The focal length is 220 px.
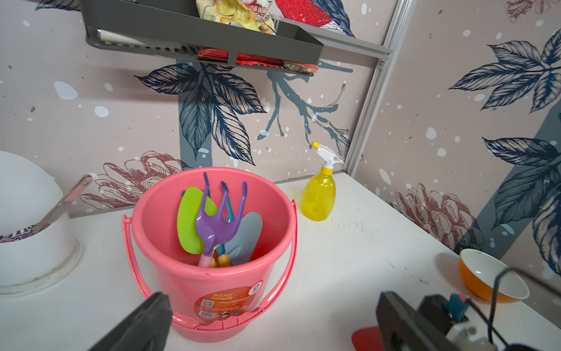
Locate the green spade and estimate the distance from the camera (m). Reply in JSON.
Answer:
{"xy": [190, 222], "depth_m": 0.346}

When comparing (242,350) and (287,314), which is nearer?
(242,350)

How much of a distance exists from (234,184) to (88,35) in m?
0.279

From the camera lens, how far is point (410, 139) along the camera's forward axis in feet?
2.449

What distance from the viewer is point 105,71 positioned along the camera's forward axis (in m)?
0.432

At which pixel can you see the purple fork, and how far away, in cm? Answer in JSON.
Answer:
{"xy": [214, 222], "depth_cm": 34.0}

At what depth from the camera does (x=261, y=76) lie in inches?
24.14

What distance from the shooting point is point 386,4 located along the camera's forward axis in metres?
0.694

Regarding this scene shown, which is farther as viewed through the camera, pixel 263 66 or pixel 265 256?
pixel 263 66

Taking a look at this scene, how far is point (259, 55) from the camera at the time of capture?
401mm

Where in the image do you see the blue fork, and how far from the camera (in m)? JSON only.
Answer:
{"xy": [225, 198], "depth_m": 0.344}

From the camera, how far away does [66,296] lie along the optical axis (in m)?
0.334

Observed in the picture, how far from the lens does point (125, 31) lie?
291 millimetres

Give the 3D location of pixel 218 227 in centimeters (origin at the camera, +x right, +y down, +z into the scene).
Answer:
(-9.6, 7.5, 33.7)

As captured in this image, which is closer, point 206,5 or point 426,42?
point 206,5

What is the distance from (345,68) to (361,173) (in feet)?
1.292

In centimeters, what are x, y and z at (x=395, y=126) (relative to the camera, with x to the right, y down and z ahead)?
(40.2, -16.0, 78.4)

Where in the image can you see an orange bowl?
[489,275]

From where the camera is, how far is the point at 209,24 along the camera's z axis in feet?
1.083

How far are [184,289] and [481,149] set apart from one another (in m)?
0.753

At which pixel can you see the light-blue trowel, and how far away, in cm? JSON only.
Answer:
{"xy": [245, 235], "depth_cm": 39.3}

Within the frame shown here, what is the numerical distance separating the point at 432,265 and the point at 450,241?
0.202 metres
